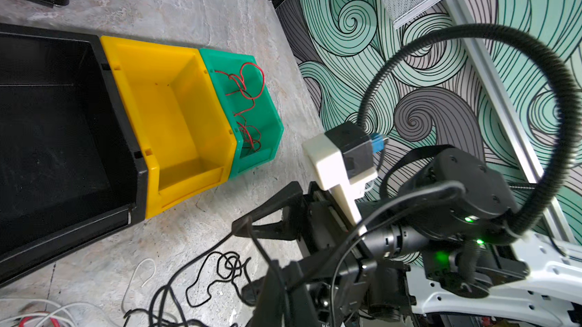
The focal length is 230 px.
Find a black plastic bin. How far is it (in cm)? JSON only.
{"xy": [53, 174], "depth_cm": 23.0}
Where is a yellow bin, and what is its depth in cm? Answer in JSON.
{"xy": [186, 138], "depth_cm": 35.2}
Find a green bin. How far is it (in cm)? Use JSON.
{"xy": [263, 118], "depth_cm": 43.0}
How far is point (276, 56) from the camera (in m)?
0.659
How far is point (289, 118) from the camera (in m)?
0.600
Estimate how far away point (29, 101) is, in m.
0.235
